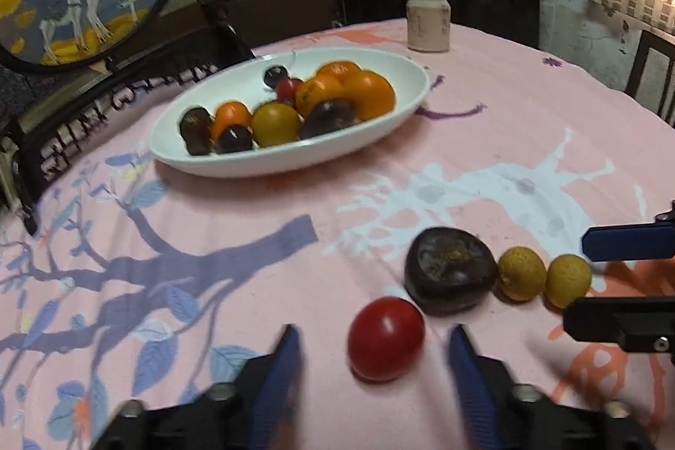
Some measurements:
I'm about to grab the red cherry tomato. How wide is it?
Best guess: 2.7 cm.

Which has the lower depth value, the red cherry tomato or the dark wrinkled fruit?
The red cherry tomato is nearer.

